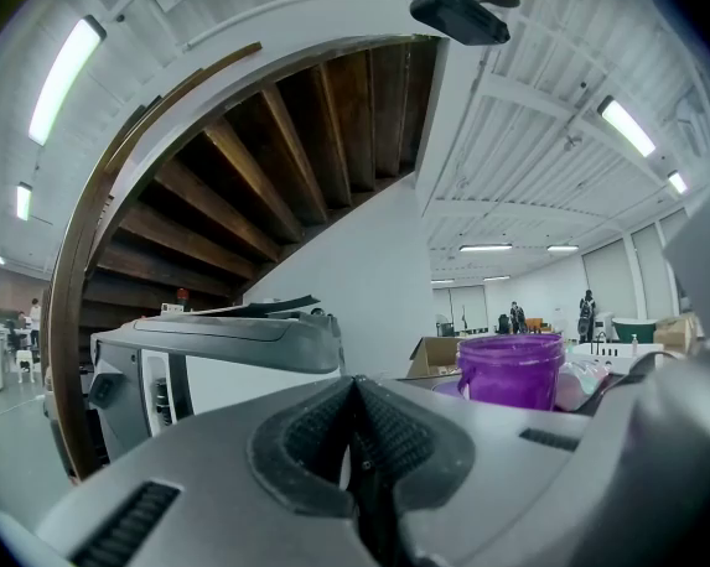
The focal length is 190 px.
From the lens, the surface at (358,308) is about 1.59 m away.
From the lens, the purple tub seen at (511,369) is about 0.18 m away.
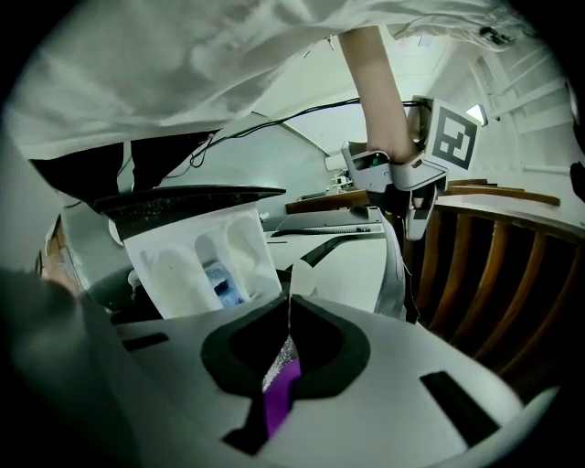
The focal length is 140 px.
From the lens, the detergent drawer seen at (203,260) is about 0.15 m away.
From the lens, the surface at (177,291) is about 0.12 m away.
